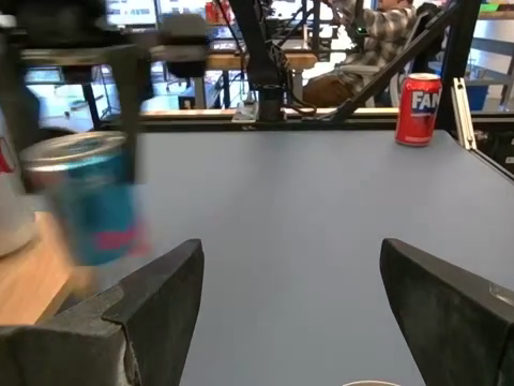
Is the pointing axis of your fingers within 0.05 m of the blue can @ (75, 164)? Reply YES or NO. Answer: NO
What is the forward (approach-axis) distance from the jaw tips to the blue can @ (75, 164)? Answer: 8.8 cm
